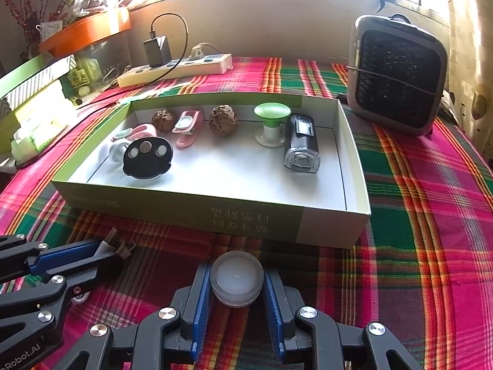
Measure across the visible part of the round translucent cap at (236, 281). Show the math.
Actual span ≈ 2.9 cm
Opposite edges: (236, 250), (236, 307)
Span in pixels = 307 - 250 = 57 px
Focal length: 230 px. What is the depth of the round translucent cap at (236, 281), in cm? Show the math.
Depth = focal length * actual span / span in pixels = 230 * 2.9 / 57 = 11.7 cm
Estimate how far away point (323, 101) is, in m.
0.194
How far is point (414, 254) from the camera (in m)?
0.120
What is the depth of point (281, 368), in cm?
9.4
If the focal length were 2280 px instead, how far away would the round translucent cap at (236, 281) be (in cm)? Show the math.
Depth = focal length * actual span / span in pixels = 2280 * 2.9 / 57 = 116.0 cm
